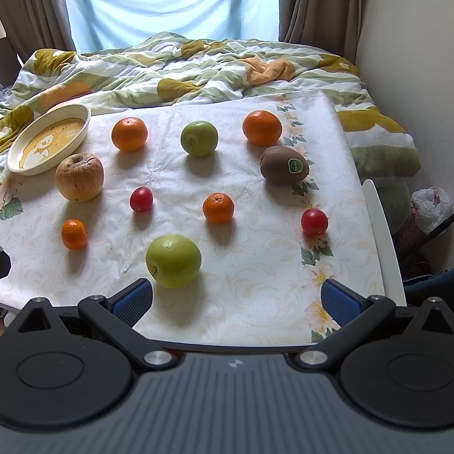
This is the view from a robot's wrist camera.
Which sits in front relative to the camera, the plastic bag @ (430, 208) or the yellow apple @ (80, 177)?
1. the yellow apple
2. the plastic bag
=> 1.
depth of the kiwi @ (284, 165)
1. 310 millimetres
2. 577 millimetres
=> 1.
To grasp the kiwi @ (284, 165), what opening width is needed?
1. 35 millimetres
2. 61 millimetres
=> 2.
